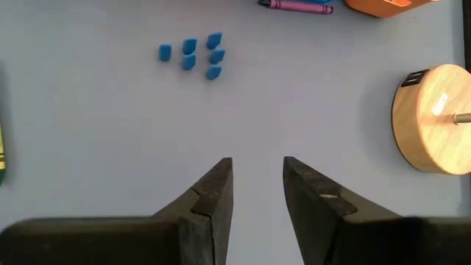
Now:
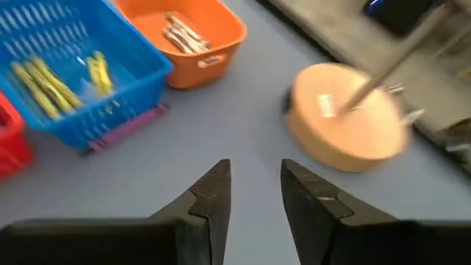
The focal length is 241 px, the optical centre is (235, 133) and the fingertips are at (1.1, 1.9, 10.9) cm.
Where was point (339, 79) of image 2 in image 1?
[467, 91]
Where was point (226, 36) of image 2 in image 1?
out of view
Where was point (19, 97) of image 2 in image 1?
out of view
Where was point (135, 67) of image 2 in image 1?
out of view
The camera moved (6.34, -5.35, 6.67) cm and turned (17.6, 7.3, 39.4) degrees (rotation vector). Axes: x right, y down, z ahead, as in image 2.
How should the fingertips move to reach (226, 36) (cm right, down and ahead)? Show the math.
Same point in image 1: out of view, so can't triangulate
Depth by eye ≈ 29.3 cm
Right of the camera = (x − centre x) × depth / focal length = (226 − 235) × 29.3 / 241 = -1.1 cm
Down from the camera = (y − centre y) × depth / focal length = (36 − 133) × 29.3 / 241 = -11.8 cm
From the fingertips = (right, down, depth) − fingertips = (-1.1, -11.8, 29.3) − (1.1, 1.9, 10.9) = (-2.2, -13.7, 18.4) cm
If I closed now, would that point be between the fingertips? no
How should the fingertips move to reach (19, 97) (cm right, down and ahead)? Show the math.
Same point in image 1: out of view, so can't triangulate
Depth by eye ≈ 16.5 cm
Right of the camera ≈ -15.0 cm
Down from the camera ≈ -2.5 cm
From the fingertips = (right, down, depth) − fingertips = (-15.0, -2.5, 16.5) − (1.1, 1.9, 10.9) = (-16.1, -4.4, 5.6) cm
If I closed now, would that point be between the fingertips? no
